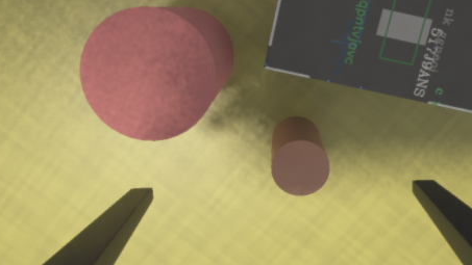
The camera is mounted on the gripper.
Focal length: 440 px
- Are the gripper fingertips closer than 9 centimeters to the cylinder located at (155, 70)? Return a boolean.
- true
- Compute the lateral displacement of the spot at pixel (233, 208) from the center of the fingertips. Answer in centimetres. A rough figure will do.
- left 2 centimeters
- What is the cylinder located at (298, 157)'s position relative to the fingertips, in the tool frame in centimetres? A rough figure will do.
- right 1 centimeter / up 0 centimeters / forward 2 centimeters
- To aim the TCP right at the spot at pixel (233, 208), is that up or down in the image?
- down
